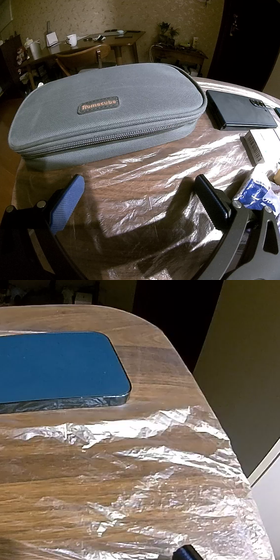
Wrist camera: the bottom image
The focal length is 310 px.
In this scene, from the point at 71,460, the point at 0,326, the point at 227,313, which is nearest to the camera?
the point at 71,460

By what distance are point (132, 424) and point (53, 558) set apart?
0.081 meters

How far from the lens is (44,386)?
159 millimetres

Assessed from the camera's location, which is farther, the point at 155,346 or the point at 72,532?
the point at 155,346

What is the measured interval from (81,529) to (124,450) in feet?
0.151

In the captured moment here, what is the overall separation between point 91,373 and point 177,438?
6.1 centimetres

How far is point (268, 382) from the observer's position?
43.3 centimetres

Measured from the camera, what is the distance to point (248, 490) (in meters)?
0.150

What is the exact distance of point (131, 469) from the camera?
5.51 inches

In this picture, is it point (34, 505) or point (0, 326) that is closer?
point (34, 505)

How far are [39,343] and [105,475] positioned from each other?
0.103 metres

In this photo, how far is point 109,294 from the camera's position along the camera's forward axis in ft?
5.074

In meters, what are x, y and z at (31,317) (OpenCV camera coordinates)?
(-0.080, -0.083, 0.220)

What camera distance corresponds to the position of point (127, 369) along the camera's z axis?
0.194 meters

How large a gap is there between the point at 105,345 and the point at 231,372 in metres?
0.406

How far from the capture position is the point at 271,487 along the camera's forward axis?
0.458 m

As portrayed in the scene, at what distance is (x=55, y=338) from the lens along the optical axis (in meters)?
0.193

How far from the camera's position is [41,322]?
0.216 metres

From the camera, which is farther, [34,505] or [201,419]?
[201,419]

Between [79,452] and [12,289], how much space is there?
149.6 cm

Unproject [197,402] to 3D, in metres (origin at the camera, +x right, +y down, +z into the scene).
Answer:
(0.036, -0.011, 0.187)

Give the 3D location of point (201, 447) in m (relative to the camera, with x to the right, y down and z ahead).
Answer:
(0.034, 0.014, 0.161)

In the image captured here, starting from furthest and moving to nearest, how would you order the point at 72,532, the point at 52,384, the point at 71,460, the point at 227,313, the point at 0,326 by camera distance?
the point at 227,313 > the point at 0,326 > the point at 52,384 > the point at 71,460 > the point at 72,532
